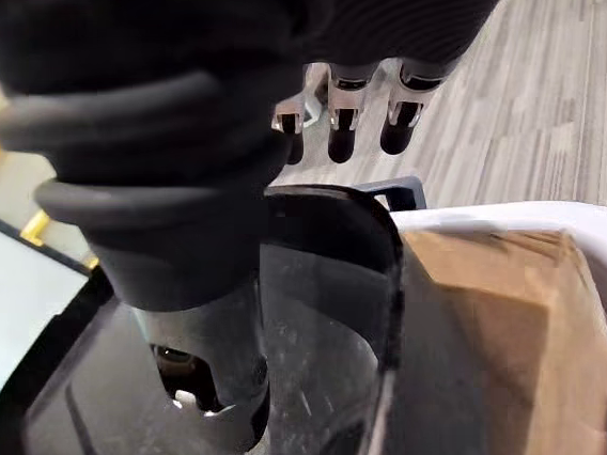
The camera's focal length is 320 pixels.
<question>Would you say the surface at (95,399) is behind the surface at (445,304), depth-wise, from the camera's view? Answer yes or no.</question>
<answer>Yes</answer>
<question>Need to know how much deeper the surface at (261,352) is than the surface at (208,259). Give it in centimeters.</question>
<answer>~2.2 centimeters</answer>
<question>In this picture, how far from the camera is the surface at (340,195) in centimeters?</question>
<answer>~11.0 centimeters</answer>
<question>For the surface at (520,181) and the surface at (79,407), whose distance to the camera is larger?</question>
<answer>The surface at (520,181)</answer>
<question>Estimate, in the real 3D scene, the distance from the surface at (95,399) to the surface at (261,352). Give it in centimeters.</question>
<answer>~15.9 centimeters</answer>
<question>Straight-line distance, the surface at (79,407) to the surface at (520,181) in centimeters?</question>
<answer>~84.0 centimeters</answer>
